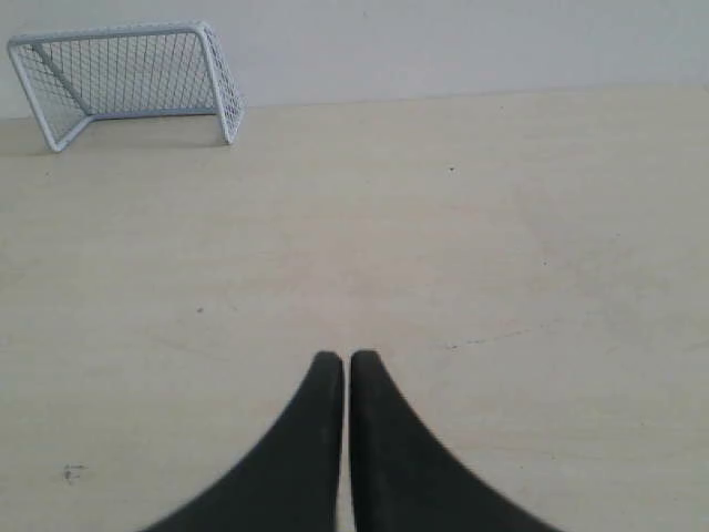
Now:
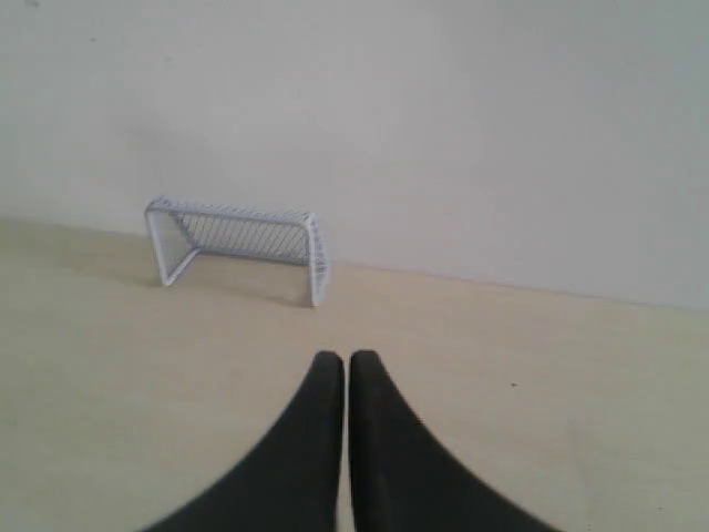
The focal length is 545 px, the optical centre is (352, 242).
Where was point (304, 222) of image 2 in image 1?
[195, 26]
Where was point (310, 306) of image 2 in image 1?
[225, 144]
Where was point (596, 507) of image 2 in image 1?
[553, 243]
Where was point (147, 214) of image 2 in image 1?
[11, 53]
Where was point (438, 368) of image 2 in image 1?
[371, 168]
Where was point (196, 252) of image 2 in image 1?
[90, 119]
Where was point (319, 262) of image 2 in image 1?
[227, 94]
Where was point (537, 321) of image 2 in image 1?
[473, 118]
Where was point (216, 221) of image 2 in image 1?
[103, 74]
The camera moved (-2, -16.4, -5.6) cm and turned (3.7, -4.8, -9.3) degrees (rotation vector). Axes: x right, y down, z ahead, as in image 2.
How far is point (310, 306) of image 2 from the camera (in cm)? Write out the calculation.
Same point in image 1: (225, 144)
Lens distortion: small
Without the rotation = (225, 144) rotated by (-3.7, 4.8, 9.3) degrees = (287, 166)
Parallax in y = 166 - 306 = -140 px
Pixels from centre = 166 - 242 = -76 px
Depth = (focal length * move down - pixels from centre * move ahead) / parallax = (545 * (-16.4) - (-76) * (-5.6)) / (-140) = (-8938 - 425.6) / (-140) = -9363.6 / (-140) = 66.9 cm
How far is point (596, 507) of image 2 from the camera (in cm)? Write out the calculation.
Same point in image 1: (553, 243)
Lens distortion: small
Without the rotation = (553, 243) rotated by (-3.7, 4.8, 9.3) degrees = (602, 316)
Parallax in y = 316 - 507 = -191 px
Pixels from centre = 316 - 242 = 74 px
Depth = (focal length * move down - pixels from centre * move ahead) / parallax = (545 * (-16.4) - 74 * (-5.6)) / (-191) = (-8938 - (-414.4)) / (-191) = -8523.6 / (-191) = 44.6 cm
